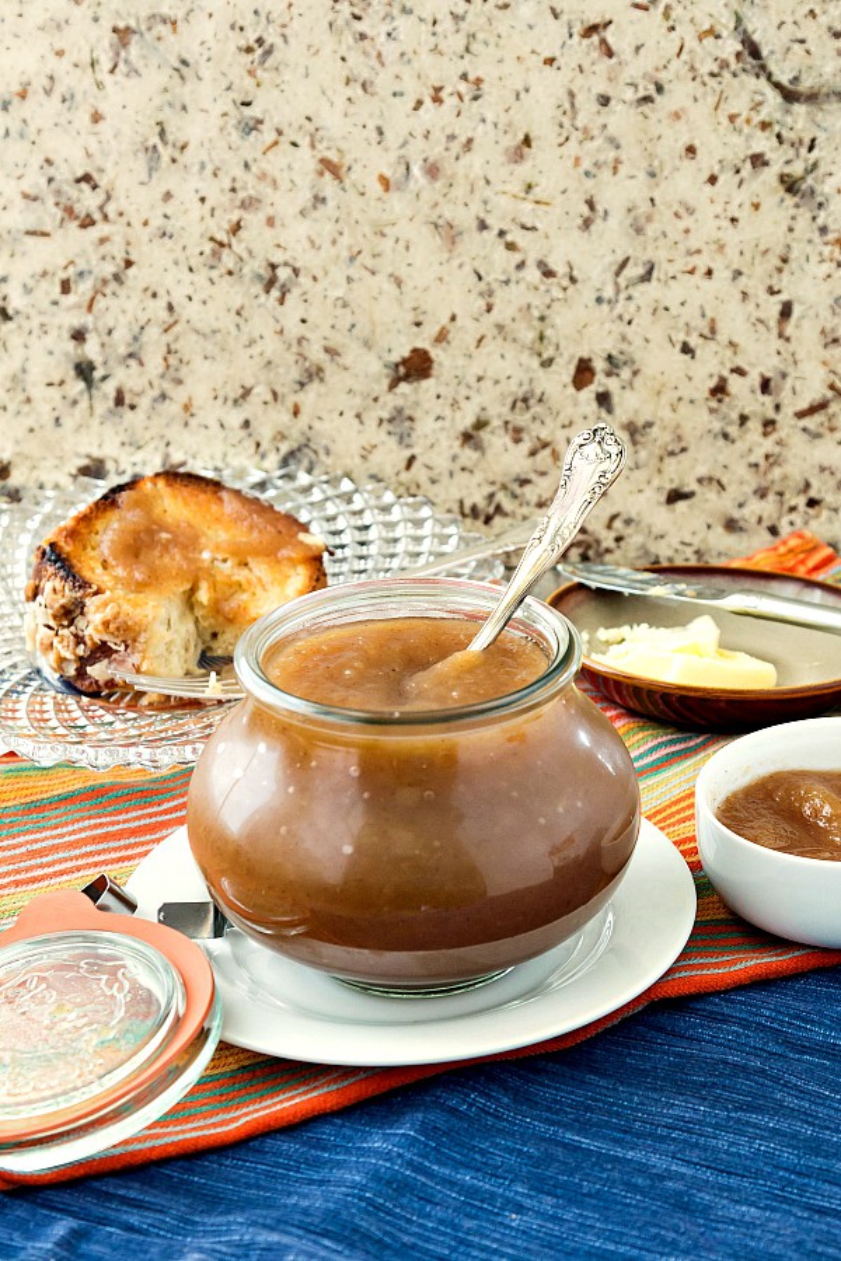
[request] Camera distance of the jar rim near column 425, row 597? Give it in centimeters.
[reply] 54.6 centimeters
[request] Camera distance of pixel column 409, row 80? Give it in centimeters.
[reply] 75.5 centimeters
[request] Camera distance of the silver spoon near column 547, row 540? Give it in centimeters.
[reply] 53.4 centimeters
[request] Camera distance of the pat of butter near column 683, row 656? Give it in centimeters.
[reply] 68.6 centimeters
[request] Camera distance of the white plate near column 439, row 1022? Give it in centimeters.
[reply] 49.5 centimeters
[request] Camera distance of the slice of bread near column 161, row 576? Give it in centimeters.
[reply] 70.0 centimeters
